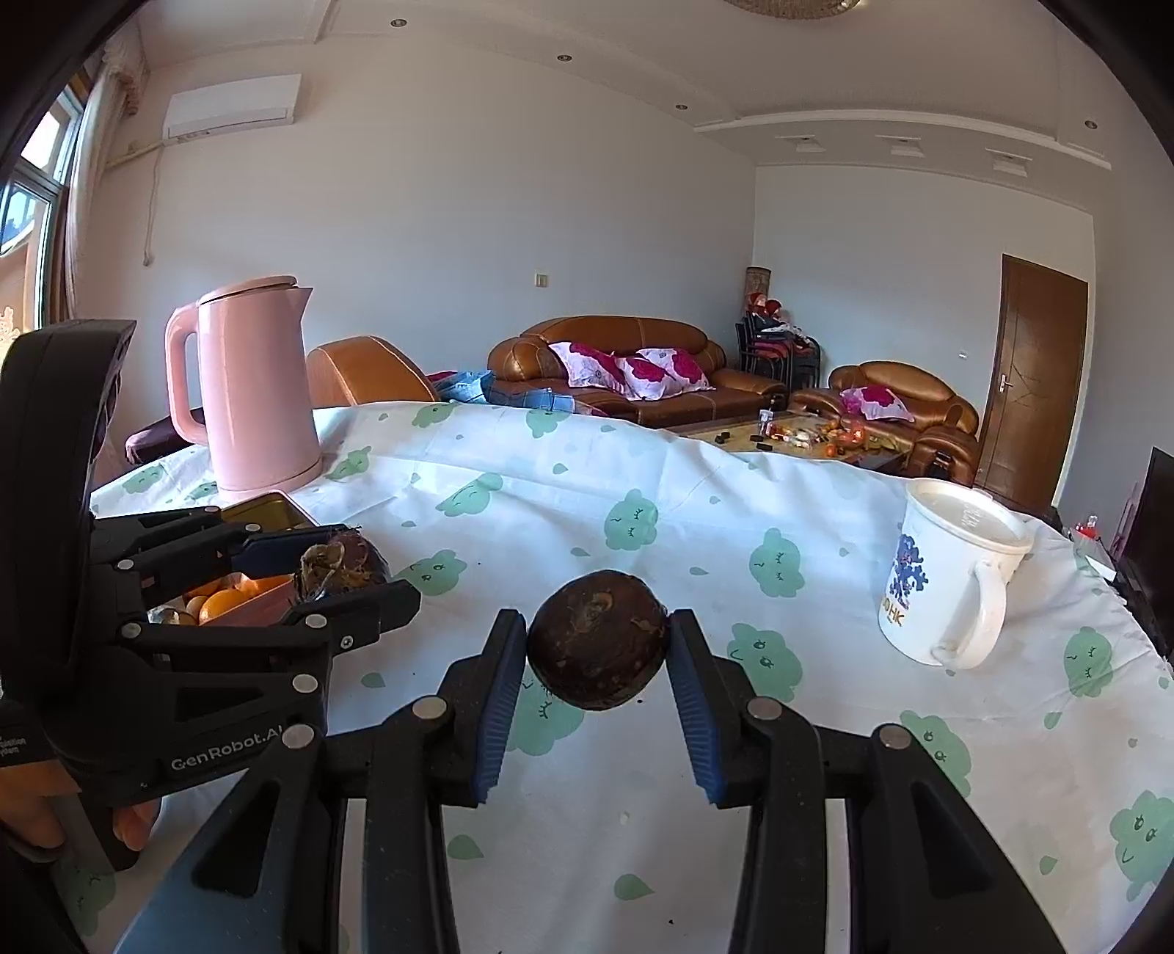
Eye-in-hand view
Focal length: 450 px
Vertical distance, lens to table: 173 millimeters
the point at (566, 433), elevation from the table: 50 millimeters
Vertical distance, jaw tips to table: 84 millimeters
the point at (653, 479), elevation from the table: 30 millimeters
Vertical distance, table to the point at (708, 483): 35 millimeters
